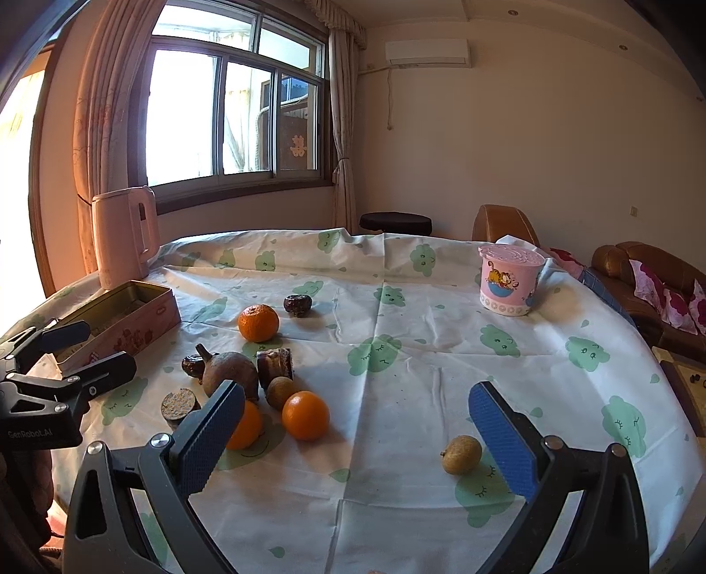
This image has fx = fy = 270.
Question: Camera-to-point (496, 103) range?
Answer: That's 164.9 centimeters.

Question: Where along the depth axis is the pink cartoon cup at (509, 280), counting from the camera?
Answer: 32.3 centimeters from the camera.

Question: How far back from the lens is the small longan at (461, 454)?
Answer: It's 14.0 centimeters away.

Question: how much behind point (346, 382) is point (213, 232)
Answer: Depth difference is 114.8 centimeters.

